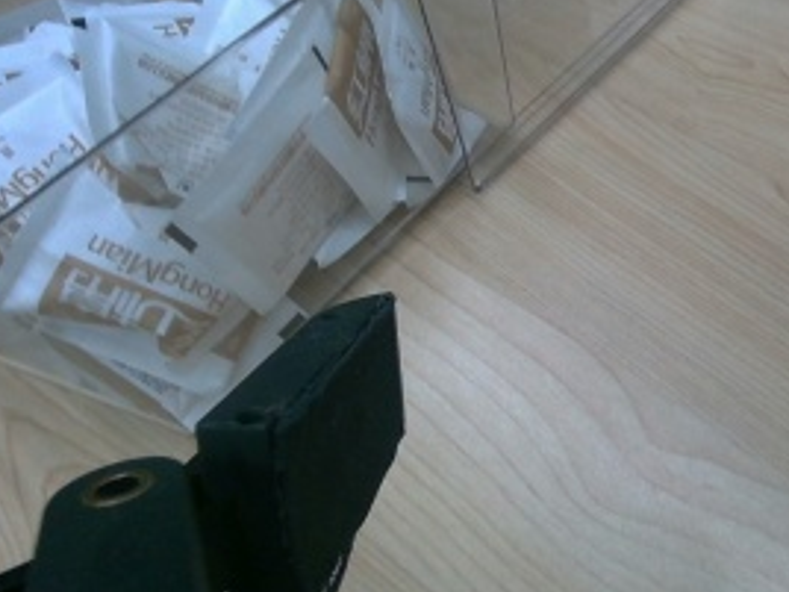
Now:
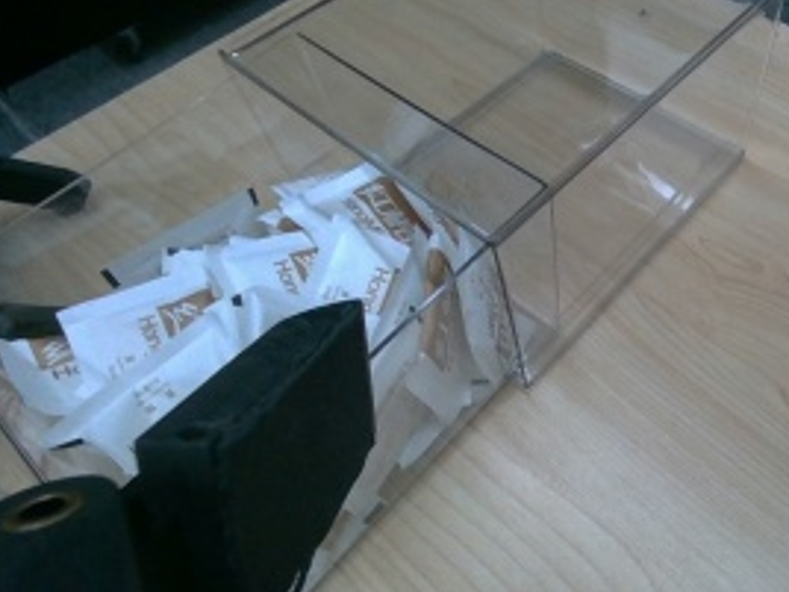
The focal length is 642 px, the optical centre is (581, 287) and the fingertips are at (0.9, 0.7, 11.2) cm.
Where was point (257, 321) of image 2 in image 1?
[115, 69]
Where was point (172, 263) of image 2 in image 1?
[31, 36]
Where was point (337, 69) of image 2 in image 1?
out of view
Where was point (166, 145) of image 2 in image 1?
out of view
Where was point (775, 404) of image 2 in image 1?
[771, 200]
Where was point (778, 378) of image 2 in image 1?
[774, 173]
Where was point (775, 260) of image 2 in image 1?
[768, 56]
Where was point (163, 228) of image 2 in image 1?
[22, 1]
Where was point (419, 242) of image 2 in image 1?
out of view
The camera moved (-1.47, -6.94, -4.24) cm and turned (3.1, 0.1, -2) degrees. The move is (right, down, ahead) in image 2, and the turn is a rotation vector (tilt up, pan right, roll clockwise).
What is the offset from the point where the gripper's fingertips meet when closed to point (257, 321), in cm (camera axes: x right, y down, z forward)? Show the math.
In image 1: (115, 69)
Lens distortion: small
Corrected for the turn = (115, 69) rotated by (-3.1, -0.1, 2) degrees = (129, 91)
Shift in y = 91 - 321 = -230 px
Pixels from centre = 91 - 287 = -196 px
Depth = (focal length × move down - pixels from centre × move ahead) / shift = (642 × (-6.94) - (-196) × (-4.24)) / (-230) = (-4455.48 - 831.04) / (-230) = -5286.52 / (-230) = 23.0 cm
Right of the camera = (x - centre x) × depth / focal length = (257 - 581) × 23.0 / 642 = -11.6 cm
Down from the camera = (y - centre y) × depth / focal length = (321 - 287) × 23.0 / 642 = 1.2 cm
Offset = (right, down, depth) - fingertips = (-11.6, 1.2, 23.0) - (0.9, 0.7, 11.2) = (-12.5, 0.5, 11.8) cm
Between the fingers? no
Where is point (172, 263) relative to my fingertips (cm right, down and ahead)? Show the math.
In image 1: (31, 36)
Lens distortion: small
Corrected for the turn = (31, 36) rotated by (-3.1, -0.1, 2) degrees = (48, 56)
Shift in y = 56 - 263 = -207 px
Pixels from centre = 56 - 287 = -231 px
Depth = (focal length × move down - pixels from centre × move ahead) / shift = (642 × (-6.94) - (-231) × (-4.24)) / (-207) = (-4455.48 - 979.44) / (-207) = -5434.92 / (-207) = 26.3 cm
Right of the camera = (x - centre x) × depth / focal length = (172 - 581) × 26.3 / 642 = -16.8 cm
Down from the camera = (y - centre y) × depth / focal length = (263 - 287) × 26.3 / 642 = -1.0 cm
Offset = (right, down, depth) - fingertips = (-16.8, -1.0, 26.3) - (0.9, 0.7, 11.2) = (-17.7, -1.7, 15.1) cm
Between the fingers? no
